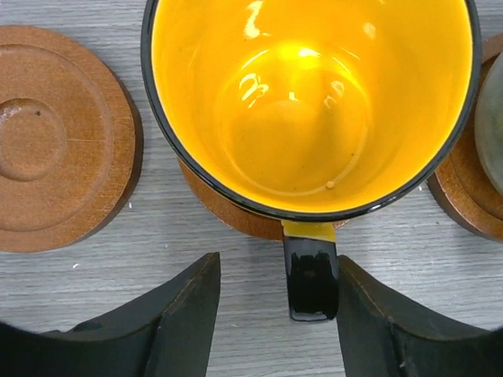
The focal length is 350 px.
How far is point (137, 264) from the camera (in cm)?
18.3
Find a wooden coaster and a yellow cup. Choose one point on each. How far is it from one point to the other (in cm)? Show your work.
Wooden coaster: pixel (70, 132), depth ~ 17.1 cm
Yellow cup: pixel (312, 110), depth ~ 16.8 cm
Difference across the image ~ 11.8 cm
Depth difference = 17.1 - 16.8 = 0.3 cm
Total distance = sqrt(difference across the image**2 + depth difference**2) = sqrt(11.8**2 + 0.3**2) = 11.8 cm
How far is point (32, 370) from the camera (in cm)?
4.3
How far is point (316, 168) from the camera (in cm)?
17.0
